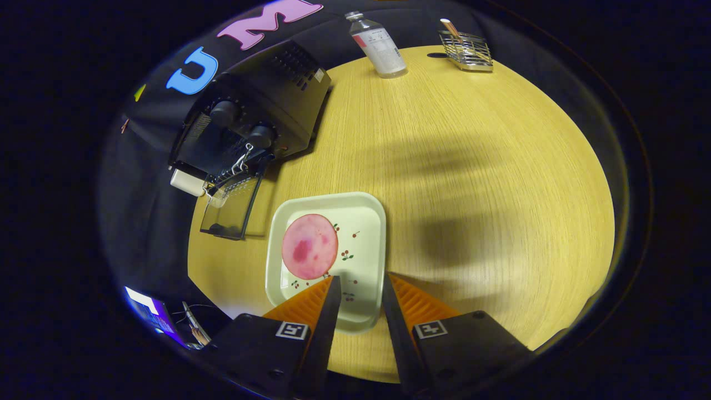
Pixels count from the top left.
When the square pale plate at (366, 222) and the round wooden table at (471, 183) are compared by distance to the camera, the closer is the round wooden table.
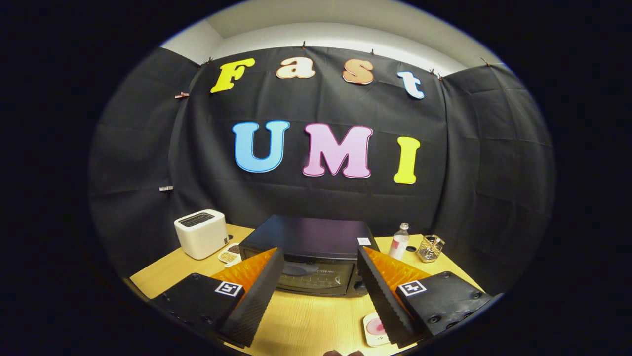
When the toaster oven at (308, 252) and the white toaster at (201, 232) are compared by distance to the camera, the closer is the toaster oven.
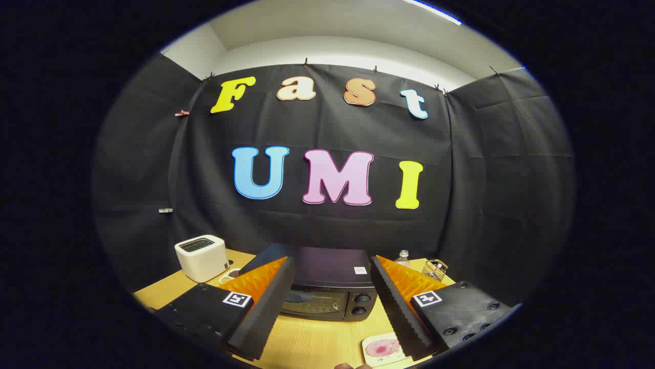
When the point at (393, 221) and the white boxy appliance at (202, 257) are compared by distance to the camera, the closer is the white boxy appliance at (202, 257).
